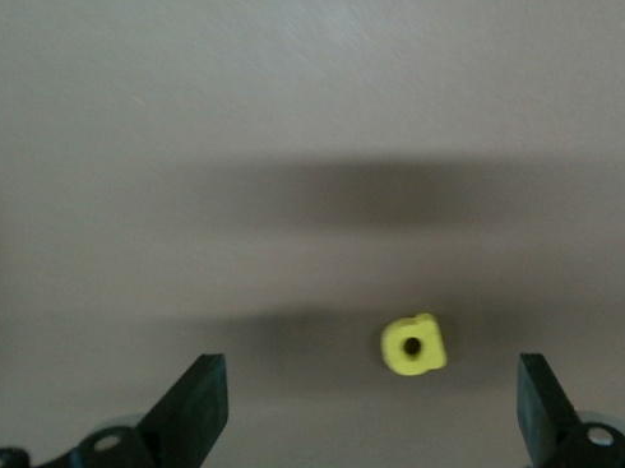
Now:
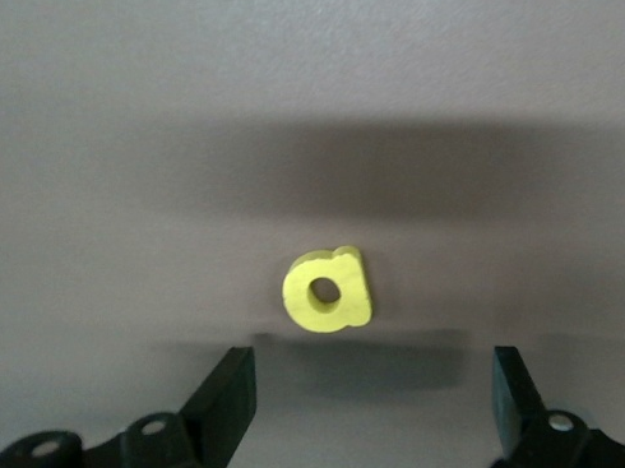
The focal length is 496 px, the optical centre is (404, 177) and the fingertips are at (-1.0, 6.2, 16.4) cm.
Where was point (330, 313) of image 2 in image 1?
[416, 361]
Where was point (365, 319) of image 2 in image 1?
[442, 363]
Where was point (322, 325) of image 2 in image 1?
[409, 370]
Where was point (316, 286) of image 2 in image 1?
[407, 344]
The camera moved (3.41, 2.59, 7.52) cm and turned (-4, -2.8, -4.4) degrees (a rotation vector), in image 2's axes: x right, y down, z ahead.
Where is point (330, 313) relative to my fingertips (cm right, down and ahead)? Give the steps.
In image 1: (416, 361)
Lens distortion: small
Without the rotation = (416, 361) rotated by (4, 2.8, 4.4) degrees = (427, 324)
Shift in x = 427 − 330 = 97 px
Pixels from centre = 427 − 404 = 23 px
Depth = (focal length × move right − pixels from centre × move ahead) / shift = (496 × 3.41 − 23 × 7.52) / 97 = (1691.36 − 172.96) / 97 = 1518.4 / 97 = 15.7 cm
Right of the camera = (x − centre x) × depth / focal length = (330 − 404) × 15.7 / 496 = -2.3 cm
Down from the camera = (y − centre y) × depth / focal length = (313 − 177) × 15.7 / 496 = 4.3 cm
From the fingertips = (right, down, depth) − fingertips = (-2.3, 4.3, 15.7) − (-1.0, 6.2, 16.4) = (-1.3, -1.9, -0.7) cm
Would the fingertips close on that exact spot? no
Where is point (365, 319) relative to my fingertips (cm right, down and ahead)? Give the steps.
In image 1: (442, 363)
Lens distortion: small
Without the rotation = (442, 363) rotated by (4, 2.8, 4.4) degrees = (452, 328)
Shift in x = 452 − 365 = 87 px
Pixels from centre = 452 − 404 = 48 px
Depth = (focal length × move right − pixels from centre × move ahead) / shift = (496 × 3.41 − 48 × 7.52) / 87 = (1691.36 − 360.96) / 87 = 1330.4 / 87 = 15.3 cm
Right of the camera = (x − centre x) × depth / focal length = (365 − 404) × 15.3 / 496 = -1.2 cm
Down from the camera = (y − centre y) × depth / focal length = (319 − 177) × 15.3 / 496 = 4.4 cm
From the fingertips = (right, down, depth) − fingertips = (-1.2, 4.4, 15.3) − (-1.0, 6.2, 16.4) = (-0.2, -1.8, -1.1) cm
Would the fingertips close on that exact spot? no
